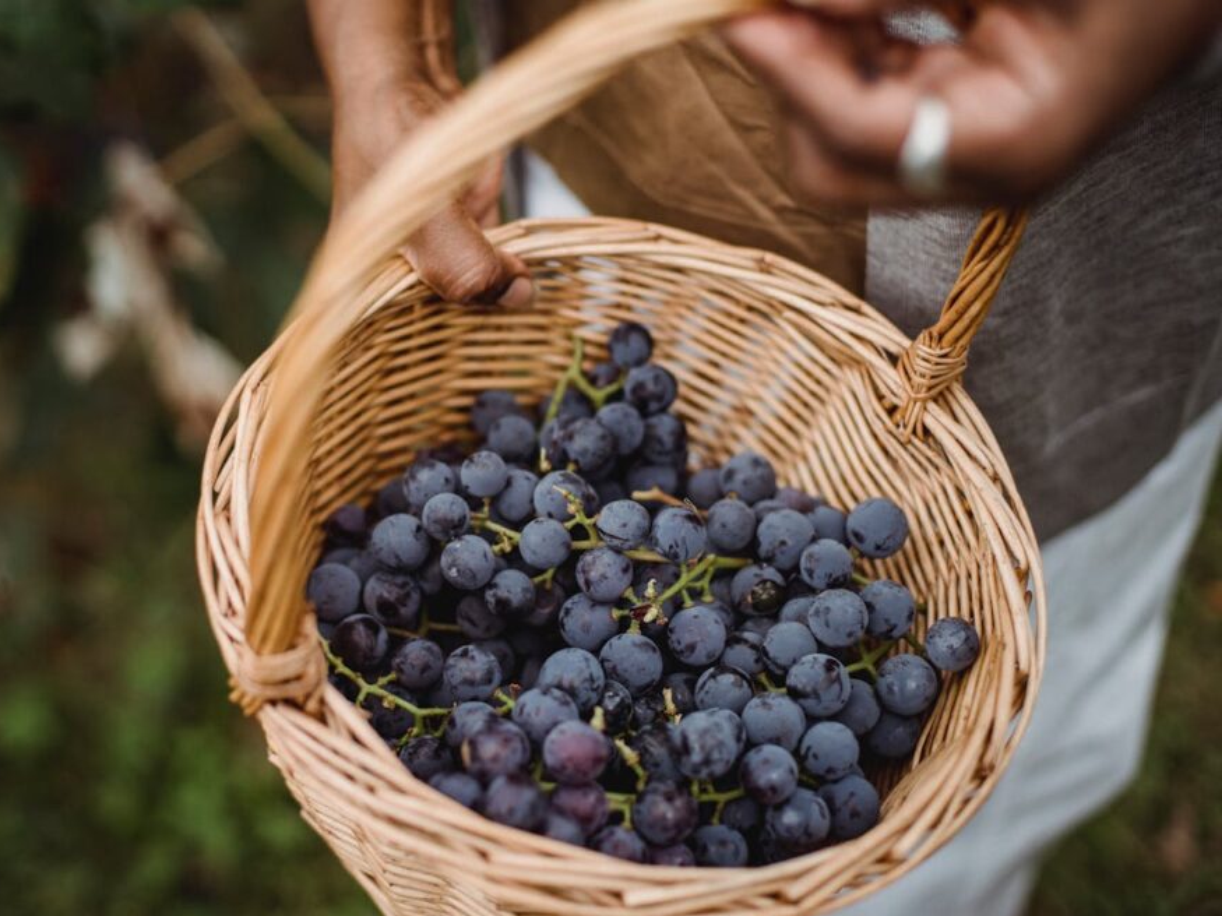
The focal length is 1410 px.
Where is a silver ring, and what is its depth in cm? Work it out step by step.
Position in the image: (926, 150)
Endpoints: (921, 197), (932, 97)
Size in the image = √((932 − 921)² + (197 − 97)²) = 101 px
Real size ≈ 2.1 cm
Depth = focal length × real size / size in the image = 1410 × 2.1 / 101 = 29.3 cm
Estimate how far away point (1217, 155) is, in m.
0.39
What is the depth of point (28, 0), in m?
0.43
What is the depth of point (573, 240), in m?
0.42
